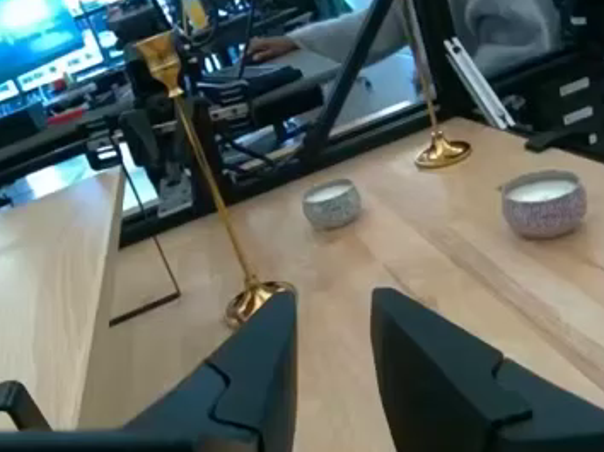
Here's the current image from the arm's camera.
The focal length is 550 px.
- the brass candlestick at (251,292) lateral side vs the fingertips: Left
- remaining TCP advance to the small patterned candle cup at (543,198): 306 mm
- the small patterned candle cup at (543,198) horizontal side vs hand: Right
- TCP advance needed to reach the brass candlestick at (251,292): 347 mm
